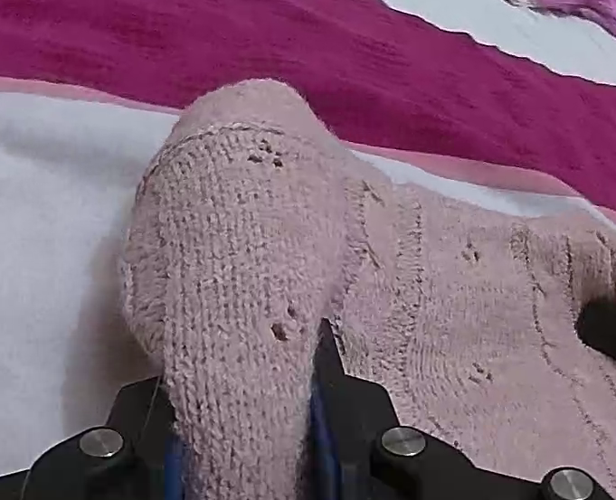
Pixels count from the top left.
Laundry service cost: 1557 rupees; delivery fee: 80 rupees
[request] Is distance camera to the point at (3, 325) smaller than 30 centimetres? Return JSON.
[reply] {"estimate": true}
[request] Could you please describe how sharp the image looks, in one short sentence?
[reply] The image looks a little soft and grainy.
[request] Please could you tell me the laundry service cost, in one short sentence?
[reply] The laundry service cost is 1557 rupees.
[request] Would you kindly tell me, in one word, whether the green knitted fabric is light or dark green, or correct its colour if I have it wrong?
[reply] Pink
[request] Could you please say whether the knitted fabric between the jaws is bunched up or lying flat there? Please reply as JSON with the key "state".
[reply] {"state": "bunched up"}
